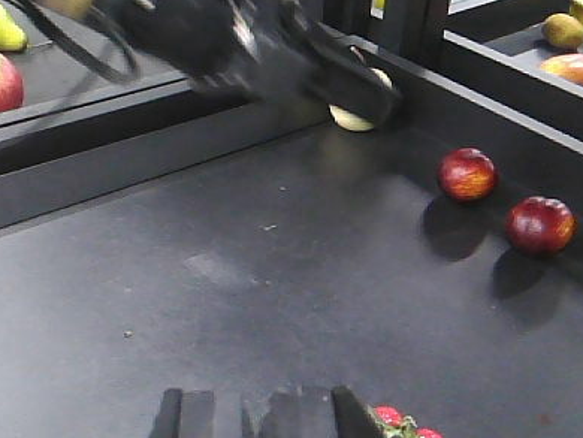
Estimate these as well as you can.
Is it the spot at pixel <468, 126> or the spot at pixel <386, 319> that's farther from the camera? the spot at pixel <468, 126>
Which is further off, the spot at pixel <94, 369> or the spot at pixel <66, 85>? the spot at pixel <66, 85>
What's the depth of the spot at pixel <178, 9> in this frame? In millimetres, please. Roughly is fine. Don't use digits. three hundred fifty-four millimetres
depth from camera for the spot at pixel <413, 76>
In millimetres, please. Roughly is fine. Don't use digits. nine hundred fifty-nine millimetres
Compute the depth of the spot at pixel <199, 66> in camera coordinates. In millimetres, please. Roughly is fine. Don't use digits. three hundred eighty-six millimetres
